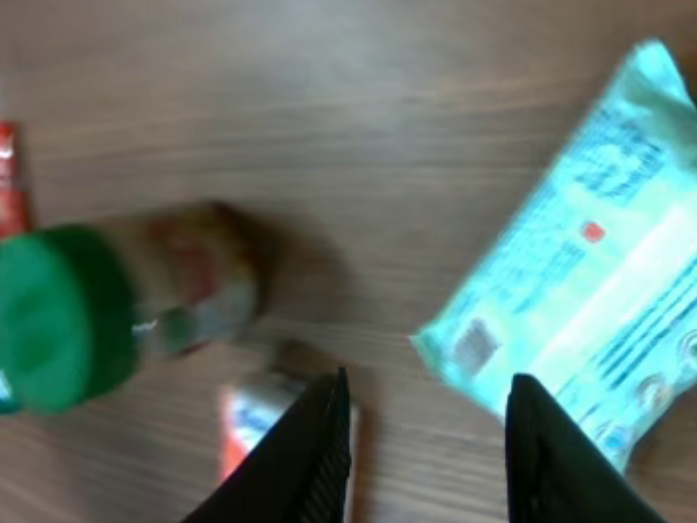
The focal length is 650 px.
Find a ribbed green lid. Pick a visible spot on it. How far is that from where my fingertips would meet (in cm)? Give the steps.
Where the fingertips would meet: pixel (425, 404), depth: about 9.5 cm
Ribbed green lid: pixel (58, 286), depth: about 22.0 cm
Forward = object depth - fingertip depth = 22.0 - 9.5 = 12.5 cm
Right of the fingertips: about -12.5 cm
Down from the fingertips: about 0.6 cm
Straight-line distance = sqrt(forward^2 + right^2 + down^2) = sqrt(12.5^2 + (-12.5)^2 + 0.6^2) = 17.7 cm
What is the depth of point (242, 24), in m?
0.277
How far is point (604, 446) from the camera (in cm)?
18.0
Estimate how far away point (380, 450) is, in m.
0.264
